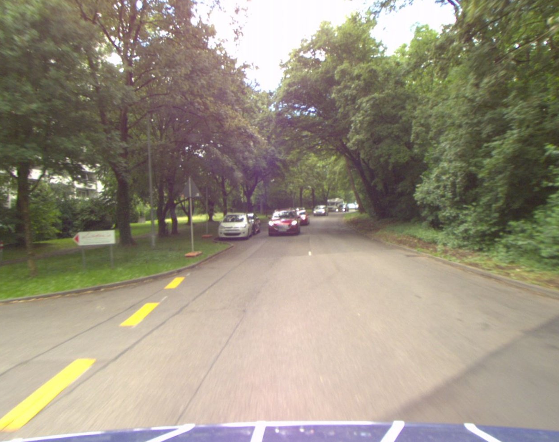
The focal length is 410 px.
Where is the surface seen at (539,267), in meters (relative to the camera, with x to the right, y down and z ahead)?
(6.15, 1.10, 10.04)

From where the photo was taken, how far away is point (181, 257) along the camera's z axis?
15.2 m

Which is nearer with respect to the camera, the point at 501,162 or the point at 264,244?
the point at 501,162

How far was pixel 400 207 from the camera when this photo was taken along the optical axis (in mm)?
25940

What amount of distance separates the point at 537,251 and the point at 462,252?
428cm

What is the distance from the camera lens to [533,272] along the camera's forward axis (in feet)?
31.7

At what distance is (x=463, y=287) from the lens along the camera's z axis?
356 inches

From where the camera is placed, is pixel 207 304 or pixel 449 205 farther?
pixel 449 205

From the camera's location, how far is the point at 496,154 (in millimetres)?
12113

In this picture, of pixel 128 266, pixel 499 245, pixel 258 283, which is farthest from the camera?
pixel 128 266

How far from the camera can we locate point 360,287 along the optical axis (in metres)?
9.29

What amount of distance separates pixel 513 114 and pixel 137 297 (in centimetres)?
1066

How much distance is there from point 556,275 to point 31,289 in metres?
12.2

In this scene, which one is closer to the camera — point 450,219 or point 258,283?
point 258,283

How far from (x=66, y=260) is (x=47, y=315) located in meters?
9.93

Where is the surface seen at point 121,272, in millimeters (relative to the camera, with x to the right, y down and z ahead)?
(-4760, 1522, 11946)

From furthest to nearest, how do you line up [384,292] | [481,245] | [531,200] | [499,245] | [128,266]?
[128,266] → [481,245] → [531,200] → [499,245] → [384,292]

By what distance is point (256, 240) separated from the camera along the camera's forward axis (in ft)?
74.2

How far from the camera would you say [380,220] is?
31248mm

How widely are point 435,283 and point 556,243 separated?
2.51m

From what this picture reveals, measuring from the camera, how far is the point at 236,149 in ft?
79.4

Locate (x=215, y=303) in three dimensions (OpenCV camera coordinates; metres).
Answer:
(-1.28, 1.62, 7.91)

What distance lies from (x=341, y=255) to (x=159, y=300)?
8.92 meters
